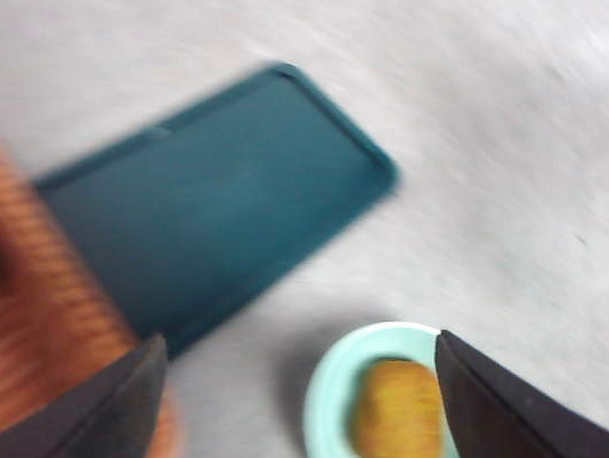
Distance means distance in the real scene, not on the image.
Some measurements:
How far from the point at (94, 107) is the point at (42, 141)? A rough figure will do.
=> 2 inches
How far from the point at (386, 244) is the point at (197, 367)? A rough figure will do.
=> 7 inches
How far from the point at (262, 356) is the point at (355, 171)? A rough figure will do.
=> 7 inches
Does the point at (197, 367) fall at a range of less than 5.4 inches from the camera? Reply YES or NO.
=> NO
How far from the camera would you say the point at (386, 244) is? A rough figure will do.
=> 16 inches
